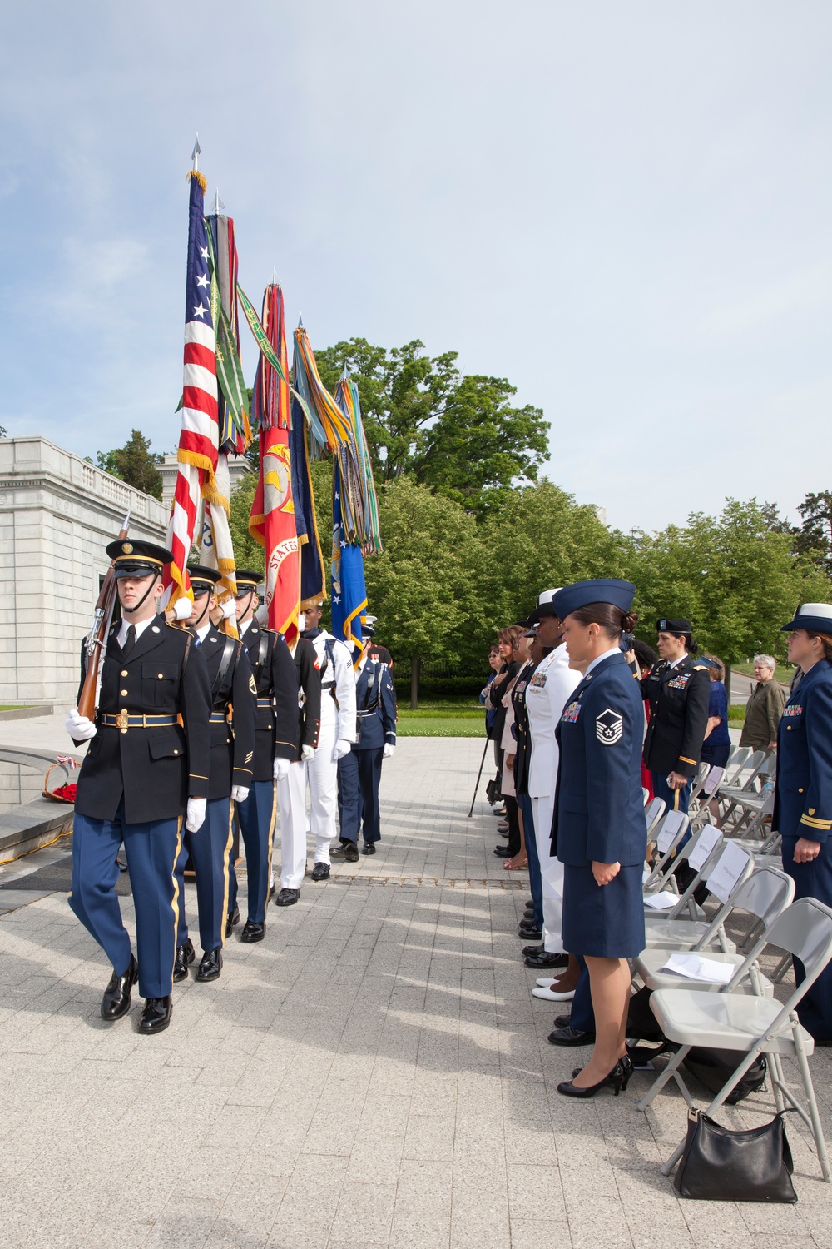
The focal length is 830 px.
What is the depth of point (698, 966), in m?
3.46
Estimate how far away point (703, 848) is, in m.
4.56
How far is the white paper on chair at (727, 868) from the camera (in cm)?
387.7
